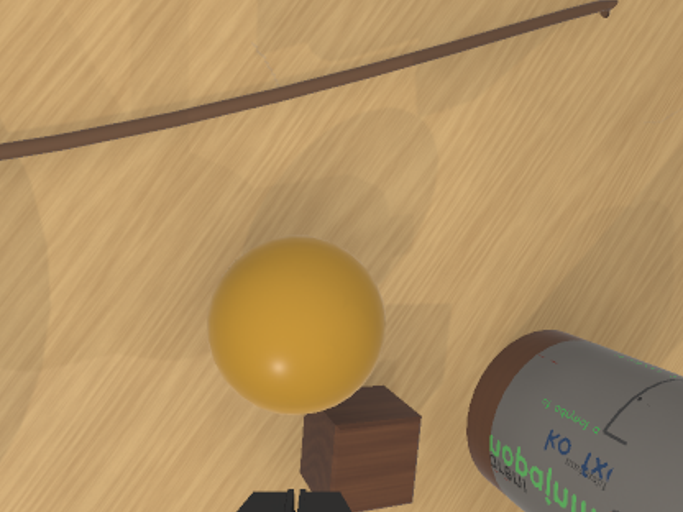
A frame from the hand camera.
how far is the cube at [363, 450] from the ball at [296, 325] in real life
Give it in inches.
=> About 2.2 inches.
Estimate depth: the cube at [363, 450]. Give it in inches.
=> About 6.7 inches.
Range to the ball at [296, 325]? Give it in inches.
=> About 5.3 inches.
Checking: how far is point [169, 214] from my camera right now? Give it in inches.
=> About 6.6 inches.
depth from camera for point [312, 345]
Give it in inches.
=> About 5.4 inches.
